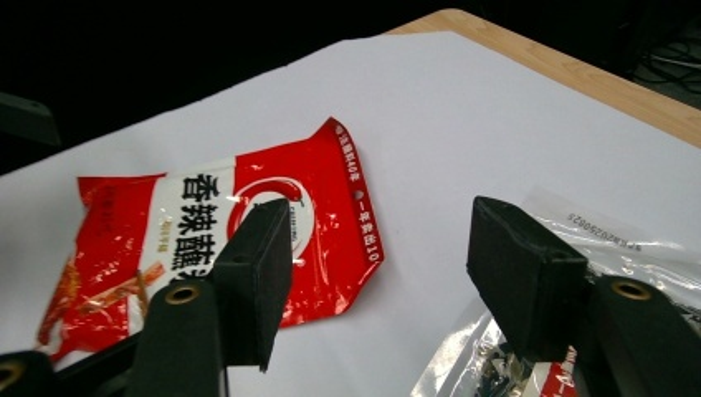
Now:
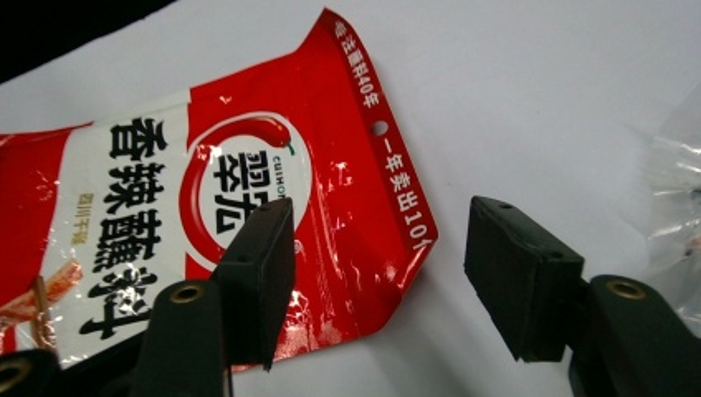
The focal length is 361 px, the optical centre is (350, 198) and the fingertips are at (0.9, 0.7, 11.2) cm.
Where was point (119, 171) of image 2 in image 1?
[188, 208]
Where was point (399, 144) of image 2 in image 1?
[368, 205]
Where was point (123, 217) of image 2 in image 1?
[190, 237]
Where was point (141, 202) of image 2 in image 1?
[202, 229]
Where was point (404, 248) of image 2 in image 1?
[364, 266]
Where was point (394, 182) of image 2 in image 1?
[363, 228]
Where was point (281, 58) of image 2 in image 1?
[298, 142]
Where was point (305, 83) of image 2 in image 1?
[313, 161]
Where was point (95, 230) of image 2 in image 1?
[172, 244]
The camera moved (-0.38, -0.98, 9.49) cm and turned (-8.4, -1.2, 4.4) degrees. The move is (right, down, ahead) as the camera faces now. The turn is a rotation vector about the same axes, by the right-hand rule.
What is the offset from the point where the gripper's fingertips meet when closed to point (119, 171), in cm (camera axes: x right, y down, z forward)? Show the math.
In image 1: (188, 208)
Lens distortion: small
Corrected for the turn = (188, 208) rotated by (8.4, 1.2, -4.4) degrees = (196, 167)
Disparity in x = 196 - 119 = 77 px
Pixels from centre = 196 - 350 = -154 px
Depth = (focal length · move right - pixels from centre · move ahead) / disparity = (361 · (-0.38) - (-154) · 9.49) / 77 = (-137.18 - (-1461.46)) / 77 = 1324.28 / 77 = 17.2 cm
Right of the camera = (x - centre x) · depth / focal length = (119 - 350) · 17.2 / 361 = -11.0 cm
Down from the camera = (y - centre y) · depth / focal length = (171 - 198) · 17.2 / 361 = -1.3 cm
From the fingertips = (right, down, depth) - fingertips = (-11.0, -1.3, 17.2) - (0.9, 0.7, 11.2) = (-11.9, -2.0, 6.0) cm
Would the fingertips close on that exact spot? no
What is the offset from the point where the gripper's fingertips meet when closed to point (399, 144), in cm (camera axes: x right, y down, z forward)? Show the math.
In image 1: (368, 205)
Lens distortion: small
Corrected for the turn = (368, 205) rotated by (8.4, 1.2, -4.4) degrees = (374, 150)
Disparity in x = 374 - 399 = -25 px
Pixels from centre = 374 - 350 = 24 px
Depth = (focal length · move right - pixels from centre · move ahead) / disparity = (361 · (-0.38) - 24 · 9.49) / (-25) = (-137.18 - 227.76) / (-25) = -364.94 / (-25) = 14.6 cm
Right of the camera = (x - centre x) · depth / focal length = (399 - 350) · 14.6 / 361 = 2.0 cm
Down from the camera = (y - centre y) · depth / focal length = (144 - 198) · 14.6 / 361 = -2.2 cm
From the fingertips = (right, down, depth) - fingertips = (2.0, -2.2, 14.6) - (0.9, 0.7, 11.2) = (1.1, -2.9, 3.4) cm
Would the fingertips close on that exact spot? no
